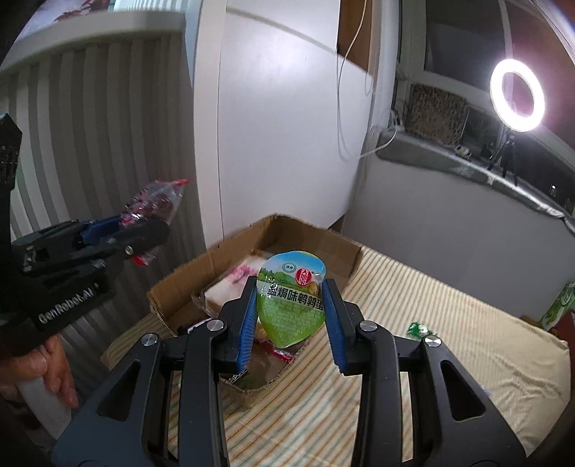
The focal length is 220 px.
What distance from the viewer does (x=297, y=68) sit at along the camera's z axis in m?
0.31

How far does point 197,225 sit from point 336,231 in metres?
0.68

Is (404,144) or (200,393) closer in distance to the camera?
(200,393)

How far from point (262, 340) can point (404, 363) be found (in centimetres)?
19.5

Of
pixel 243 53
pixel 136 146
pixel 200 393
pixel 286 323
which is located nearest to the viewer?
pixel 200 393

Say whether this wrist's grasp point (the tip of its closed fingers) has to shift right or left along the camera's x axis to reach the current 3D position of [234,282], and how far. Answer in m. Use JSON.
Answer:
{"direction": "left", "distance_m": 0.064}

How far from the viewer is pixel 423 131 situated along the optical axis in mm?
1063

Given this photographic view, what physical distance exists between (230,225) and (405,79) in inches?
55.29

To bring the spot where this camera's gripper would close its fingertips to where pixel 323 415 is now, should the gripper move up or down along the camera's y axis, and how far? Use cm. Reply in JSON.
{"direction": "down", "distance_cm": 15.5}

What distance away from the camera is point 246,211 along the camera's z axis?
36.4cm

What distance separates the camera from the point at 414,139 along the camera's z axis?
2.222ft

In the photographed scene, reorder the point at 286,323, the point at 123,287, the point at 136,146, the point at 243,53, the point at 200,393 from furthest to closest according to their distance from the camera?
1. the point at 123,287
2. the point at 136,146
3. the point at 243,53
4. the point at 286,323
5. the point at 200,393

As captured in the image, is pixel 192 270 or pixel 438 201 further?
pixel 438 201

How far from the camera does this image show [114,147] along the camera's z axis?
241 millimetres

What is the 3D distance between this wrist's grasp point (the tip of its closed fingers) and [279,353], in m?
0.13

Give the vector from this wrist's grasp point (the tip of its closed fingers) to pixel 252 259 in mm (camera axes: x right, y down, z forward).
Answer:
(-48, 6, 158)

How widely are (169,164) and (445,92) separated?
1455 mm

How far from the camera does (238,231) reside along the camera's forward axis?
36.4 centimetres

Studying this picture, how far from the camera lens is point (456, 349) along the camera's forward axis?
21.6cm

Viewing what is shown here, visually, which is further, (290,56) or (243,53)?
(290,56)

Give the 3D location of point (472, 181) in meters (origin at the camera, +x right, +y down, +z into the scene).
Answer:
(0.598, -0.149, 0.526)

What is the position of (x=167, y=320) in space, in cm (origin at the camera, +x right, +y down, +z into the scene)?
(-15.7, 12.1, 23.8)

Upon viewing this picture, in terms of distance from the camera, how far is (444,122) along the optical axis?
0.96m

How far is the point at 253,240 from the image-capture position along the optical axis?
0.35 meters

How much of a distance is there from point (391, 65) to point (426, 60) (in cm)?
62.2

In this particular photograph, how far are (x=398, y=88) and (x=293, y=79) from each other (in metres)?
1.17

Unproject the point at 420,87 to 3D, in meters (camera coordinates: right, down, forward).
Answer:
(0.806, -0.853, 0.978)
